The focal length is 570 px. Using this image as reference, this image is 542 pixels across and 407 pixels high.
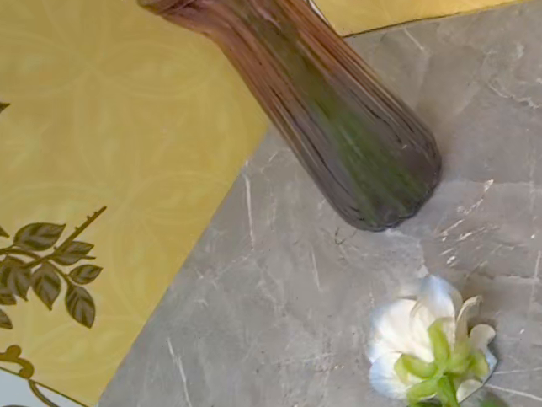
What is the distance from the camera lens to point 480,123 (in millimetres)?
489

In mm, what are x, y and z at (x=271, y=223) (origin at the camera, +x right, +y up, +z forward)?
(4, -20, 629)

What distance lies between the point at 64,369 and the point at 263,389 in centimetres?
28.7

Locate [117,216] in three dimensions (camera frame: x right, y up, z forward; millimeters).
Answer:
(-151, -19, 733)

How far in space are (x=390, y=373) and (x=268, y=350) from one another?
0.618 feet

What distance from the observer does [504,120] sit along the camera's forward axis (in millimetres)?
470

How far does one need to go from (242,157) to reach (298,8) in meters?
0.403

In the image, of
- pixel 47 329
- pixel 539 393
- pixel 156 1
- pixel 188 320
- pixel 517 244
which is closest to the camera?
pixel 539 393

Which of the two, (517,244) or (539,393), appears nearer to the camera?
(539,393)

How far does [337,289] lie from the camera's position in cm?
49.3

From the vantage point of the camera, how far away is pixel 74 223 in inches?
28.03

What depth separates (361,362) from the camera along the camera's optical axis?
420 millimetres

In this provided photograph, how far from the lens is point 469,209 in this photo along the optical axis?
0.434 metres

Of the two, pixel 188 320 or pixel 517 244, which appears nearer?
pixel 517 244

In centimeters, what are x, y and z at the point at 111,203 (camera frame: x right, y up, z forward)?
(-15.5, -0.6, 73.2)

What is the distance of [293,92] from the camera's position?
1.430ft

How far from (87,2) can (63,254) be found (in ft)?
0.788

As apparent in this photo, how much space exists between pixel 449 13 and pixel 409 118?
0.263 m

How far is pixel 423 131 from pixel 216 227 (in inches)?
11.74

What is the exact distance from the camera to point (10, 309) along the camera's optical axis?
67.6 centimetres

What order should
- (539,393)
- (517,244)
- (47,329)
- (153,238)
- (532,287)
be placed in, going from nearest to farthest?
1. (539,393)
2. (532,287)
3. (517,244)
4. (47,329)
5. (153,238)

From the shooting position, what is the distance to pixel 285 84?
43.4 centimetres

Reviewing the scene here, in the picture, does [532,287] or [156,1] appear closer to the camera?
[532,287]
